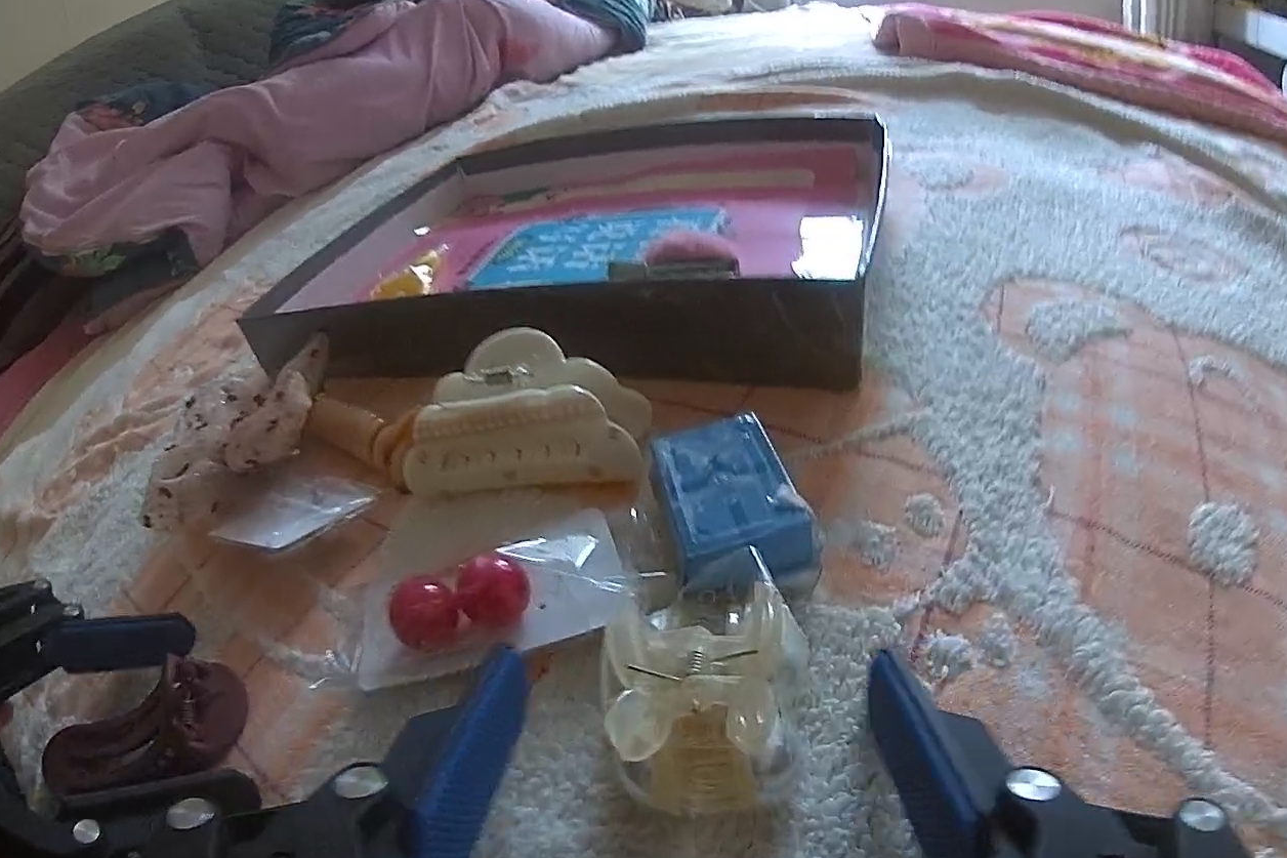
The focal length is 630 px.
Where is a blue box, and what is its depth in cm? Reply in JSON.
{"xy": [732, 494], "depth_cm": 13.9}
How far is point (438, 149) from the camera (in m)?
0.608
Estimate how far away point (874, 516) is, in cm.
15.7
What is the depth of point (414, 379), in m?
0.243
